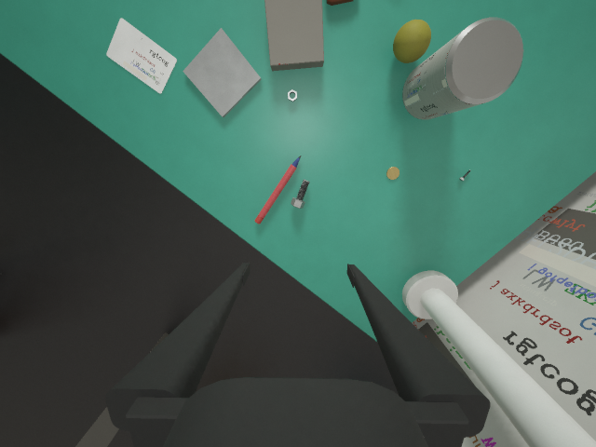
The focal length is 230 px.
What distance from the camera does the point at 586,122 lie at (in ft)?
1.088

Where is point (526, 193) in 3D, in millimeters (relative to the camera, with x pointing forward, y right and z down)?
(362, 366, -48)

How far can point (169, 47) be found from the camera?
1.037 ft

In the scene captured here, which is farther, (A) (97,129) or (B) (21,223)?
(B) (21,223)

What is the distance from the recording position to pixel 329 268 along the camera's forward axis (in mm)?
407

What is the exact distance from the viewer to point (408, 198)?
36.9cm

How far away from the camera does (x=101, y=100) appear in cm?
33.7

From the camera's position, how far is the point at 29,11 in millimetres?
308

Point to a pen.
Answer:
(277, 191)

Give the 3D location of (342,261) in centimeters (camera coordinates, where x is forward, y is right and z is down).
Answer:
(40.2, 7.9, 6.7)

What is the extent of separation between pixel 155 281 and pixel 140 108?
1342 mm

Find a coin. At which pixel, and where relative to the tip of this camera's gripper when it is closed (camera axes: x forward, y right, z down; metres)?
(393, 172), offset (0.188, 0.150, -0.113)

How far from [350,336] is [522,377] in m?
1.388

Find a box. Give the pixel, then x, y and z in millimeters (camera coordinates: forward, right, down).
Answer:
(294, 33), at (292, -4, -244)

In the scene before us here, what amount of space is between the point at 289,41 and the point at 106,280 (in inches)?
67.54

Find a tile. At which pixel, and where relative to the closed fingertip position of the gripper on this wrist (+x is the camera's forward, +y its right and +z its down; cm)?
(222,74), offset (15.0, -10.7, -24.3)

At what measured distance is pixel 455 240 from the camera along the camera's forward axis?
0.387 m

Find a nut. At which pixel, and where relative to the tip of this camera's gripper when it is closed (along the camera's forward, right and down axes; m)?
(290, 93), offset (0.157, -0.012, -0.219)

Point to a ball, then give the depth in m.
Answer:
[412, 41], 0.273 m

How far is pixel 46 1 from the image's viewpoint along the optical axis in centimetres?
30.4

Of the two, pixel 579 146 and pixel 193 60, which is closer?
pixel 193 60

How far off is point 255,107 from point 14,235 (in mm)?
1895

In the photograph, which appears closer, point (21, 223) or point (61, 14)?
point (61, 14)
